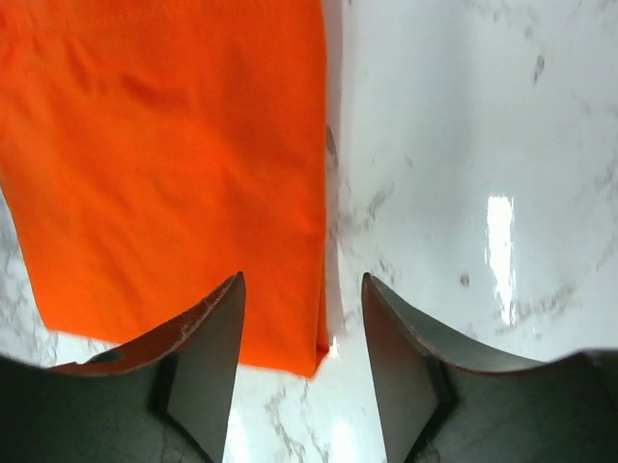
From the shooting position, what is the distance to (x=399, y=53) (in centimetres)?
16.8

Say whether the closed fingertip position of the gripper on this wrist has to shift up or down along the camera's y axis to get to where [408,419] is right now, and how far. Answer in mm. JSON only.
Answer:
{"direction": "down", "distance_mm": 19}

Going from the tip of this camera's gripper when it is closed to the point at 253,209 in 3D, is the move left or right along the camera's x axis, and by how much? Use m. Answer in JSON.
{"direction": "left", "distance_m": 0.025}

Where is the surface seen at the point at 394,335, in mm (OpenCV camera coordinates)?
(21, 25, 93)

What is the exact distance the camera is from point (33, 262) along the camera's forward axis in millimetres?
256

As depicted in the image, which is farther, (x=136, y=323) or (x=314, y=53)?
(x=136, y=323)

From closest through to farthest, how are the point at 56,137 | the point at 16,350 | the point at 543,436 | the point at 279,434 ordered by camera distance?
the point at 543,436, the point at 56,137, the point at 279,434, the point at 16,350

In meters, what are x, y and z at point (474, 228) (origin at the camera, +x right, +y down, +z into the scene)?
(0.077, -0.002, 0.174)

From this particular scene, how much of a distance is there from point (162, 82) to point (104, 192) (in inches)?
3.07

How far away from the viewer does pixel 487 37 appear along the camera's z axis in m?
0.15

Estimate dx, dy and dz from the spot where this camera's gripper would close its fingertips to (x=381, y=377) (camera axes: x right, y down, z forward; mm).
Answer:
(24, 22, -39)

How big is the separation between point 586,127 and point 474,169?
0.144 ft

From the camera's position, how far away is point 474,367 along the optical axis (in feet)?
0.21

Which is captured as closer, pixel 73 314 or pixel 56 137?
pixel 56 137

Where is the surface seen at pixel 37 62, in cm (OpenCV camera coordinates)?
(-14.7, -9.2, 20.2)

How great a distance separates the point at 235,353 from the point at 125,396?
76 mm

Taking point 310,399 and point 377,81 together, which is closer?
point 377,81

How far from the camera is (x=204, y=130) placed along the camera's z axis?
185mm

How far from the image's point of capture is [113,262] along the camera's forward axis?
0.23 meters

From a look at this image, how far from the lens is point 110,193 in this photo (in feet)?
0.72

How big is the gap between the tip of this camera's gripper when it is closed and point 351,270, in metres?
0.06

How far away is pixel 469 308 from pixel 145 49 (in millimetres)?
202

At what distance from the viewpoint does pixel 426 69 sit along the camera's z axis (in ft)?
0.54

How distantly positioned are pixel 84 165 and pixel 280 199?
12.3cm

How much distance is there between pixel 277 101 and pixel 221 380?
124mm

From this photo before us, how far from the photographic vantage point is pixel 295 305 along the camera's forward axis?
0.19 meters

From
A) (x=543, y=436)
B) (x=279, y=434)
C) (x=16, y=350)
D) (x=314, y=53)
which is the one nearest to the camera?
(x=543, y=436)
